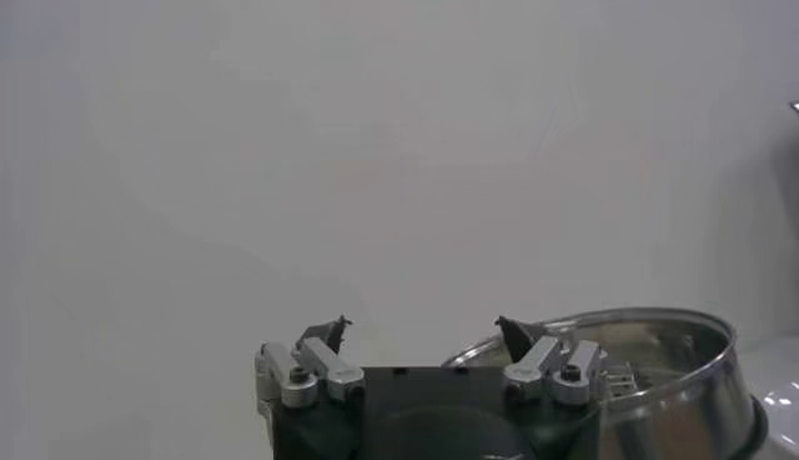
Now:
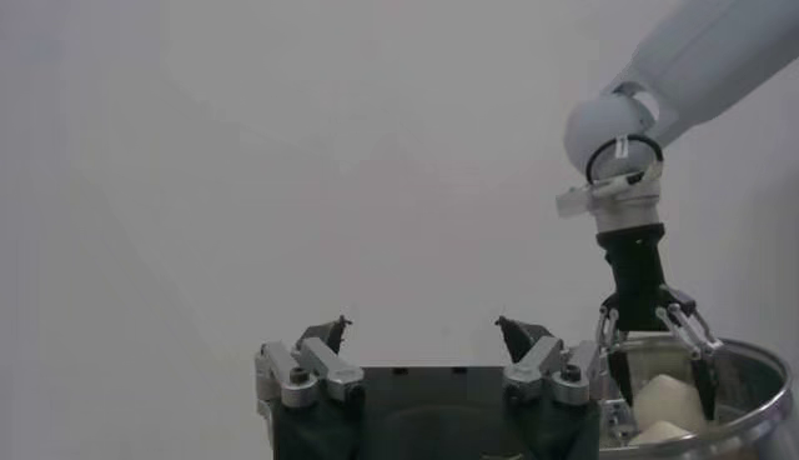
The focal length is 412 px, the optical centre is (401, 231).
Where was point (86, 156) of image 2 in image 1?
[53, 139]
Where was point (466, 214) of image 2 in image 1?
[442, 194]
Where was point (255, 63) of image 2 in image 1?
[227, 42]
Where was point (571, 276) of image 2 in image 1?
[545, 254]
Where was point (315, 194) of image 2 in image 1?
[291, 176]
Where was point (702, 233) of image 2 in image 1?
[670, 211]
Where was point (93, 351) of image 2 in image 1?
[68, 337]
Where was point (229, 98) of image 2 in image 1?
[201, 78]
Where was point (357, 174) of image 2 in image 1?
[334, 155]
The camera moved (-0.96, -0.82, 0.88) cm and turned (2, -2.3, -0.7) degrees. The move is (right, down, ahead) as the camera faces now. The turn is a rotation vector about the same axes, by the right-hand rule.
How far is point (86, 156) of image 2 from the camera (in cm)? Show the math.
Match in image 1: (53, 139)
Lens distortion: small
Without the rotation = (53, 139) rotated by (-2, 2.3, 0.7) degrees = (84, 153)
Shift in y = 153 - 156 = -3 px, too small to triangulate
Depth by eye: about 61.2 cm
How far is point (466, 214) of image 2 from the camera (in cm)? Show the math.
Match in image 1: (442, 194)
Lens distortion: small
Without the rotation = (442, 194) rotated by (-2, 2.3, 0.7) degrees = (459, 209)
Shift in x = 459 - 466 = -7 px, too small to triangulate
Depth by eye: about 70.8 cm
